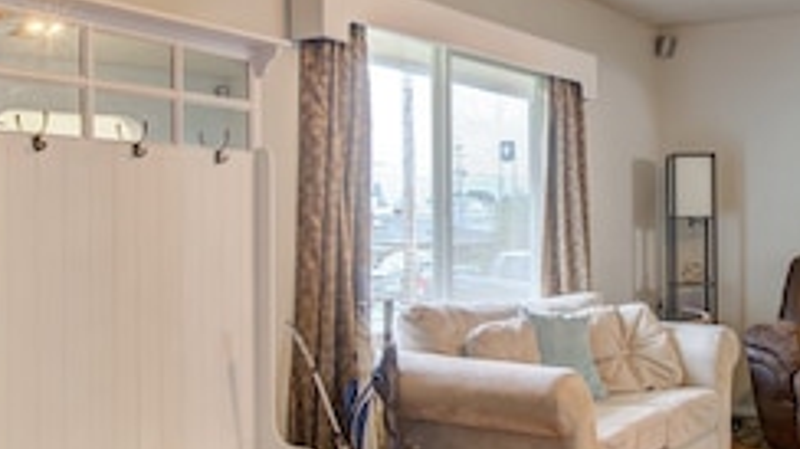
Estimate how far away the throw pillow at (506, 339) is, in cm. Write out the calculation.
Endpoints: (463, 342), (538, 350)
True span ≈ 28.2 cm
Apparent span = √((538 - 463)² + (350 - 342)²) = 75 px
Focal length ≈ 1000 px
Distance = focal length × true span / apparent span = 1000 × 28.2 / 75 = 376.0 cm
